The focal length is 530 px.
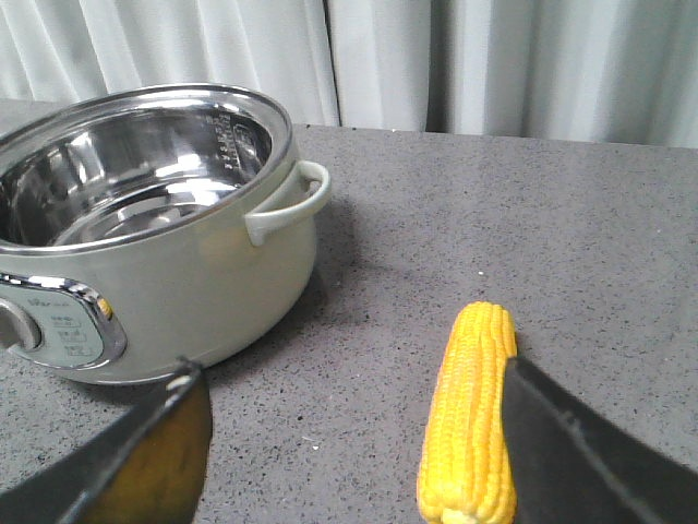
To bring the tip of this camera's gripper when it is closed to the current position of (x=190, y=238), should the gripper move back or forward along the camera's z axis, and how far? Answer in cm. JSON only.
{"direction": "forward", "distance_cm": 19.4}

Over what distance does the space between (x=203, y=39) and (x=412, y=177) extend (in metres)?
0.358

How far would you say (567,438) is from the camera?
8.1 centimetres

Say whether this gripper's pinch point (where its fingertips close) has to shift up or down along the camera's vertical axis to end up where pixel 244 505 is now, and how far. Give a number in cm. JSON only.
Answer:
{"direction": "down", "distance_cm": 11.5}

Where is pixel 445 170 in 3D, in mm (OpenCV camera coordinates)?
(100, -86, 579)

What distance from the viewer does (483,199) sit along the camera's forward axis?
20.93 inches

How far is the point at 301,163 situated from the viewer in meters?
0.376

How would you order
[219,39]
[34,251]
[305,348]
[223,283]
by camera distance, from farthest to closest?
[219,39], [305,348], [223,283], [34,251]

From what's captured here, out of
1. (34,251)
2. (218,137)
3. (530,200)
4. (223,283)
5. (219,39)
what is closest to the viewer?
(34,251)

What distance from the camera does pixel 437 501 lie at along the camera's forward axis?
0.264 meters

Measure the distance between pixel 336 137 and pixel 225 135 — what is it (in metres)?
0.218

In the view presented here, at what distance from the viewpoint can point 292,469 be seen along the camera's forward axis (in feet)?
1.066

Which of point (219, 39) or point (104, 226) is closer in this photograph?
point (104, 226)

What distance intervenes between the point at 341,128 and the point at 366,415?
424 millimetres

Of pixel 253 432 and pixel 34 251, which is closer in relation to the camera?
pixel 34 251

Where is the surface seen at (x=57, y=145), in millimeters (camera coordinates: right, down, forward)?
(-243, -86, 442)

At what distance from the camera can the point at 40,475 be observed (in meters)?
0.076

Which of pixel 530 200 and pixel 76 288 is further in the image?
pixel 530 200

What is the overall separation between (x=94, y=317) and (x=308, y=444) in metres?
0.150

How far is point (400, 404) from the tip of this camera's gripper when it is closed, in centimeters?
24.9

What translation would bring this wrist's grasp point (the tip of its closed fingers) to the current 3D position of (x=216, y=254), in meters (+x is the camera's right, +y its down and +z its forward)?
(-0.084, -0.029, 0.209)

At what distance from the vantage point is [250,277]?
35.2cm

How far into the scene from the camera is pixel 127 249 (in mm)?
299

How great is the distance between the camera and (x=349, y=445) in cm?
33.4

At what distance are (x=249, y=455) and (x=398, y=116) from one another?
46.4 cm

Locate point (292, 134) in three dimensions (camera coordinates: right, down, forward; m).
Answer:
(-0.044, -0.084, 0.386)

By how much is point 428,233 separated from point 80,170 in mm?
309
